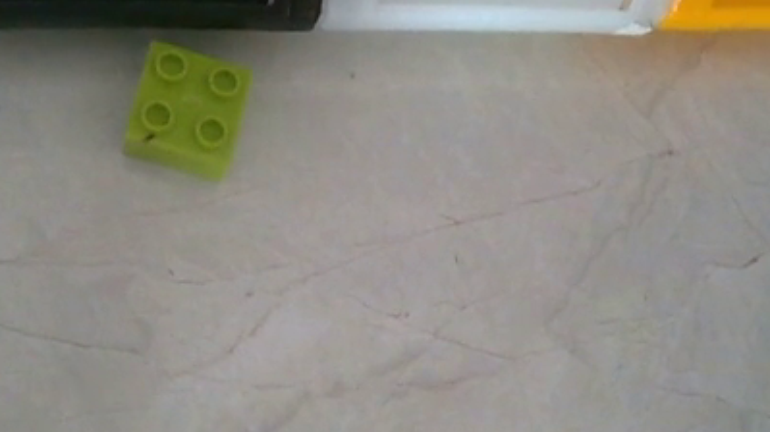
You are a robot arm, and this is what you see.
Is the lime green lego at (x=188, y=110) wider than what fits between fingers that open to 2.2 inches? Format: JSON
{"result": false}
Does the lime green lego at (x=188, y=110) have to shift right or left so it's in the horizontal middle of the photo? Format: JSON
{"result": "right"}
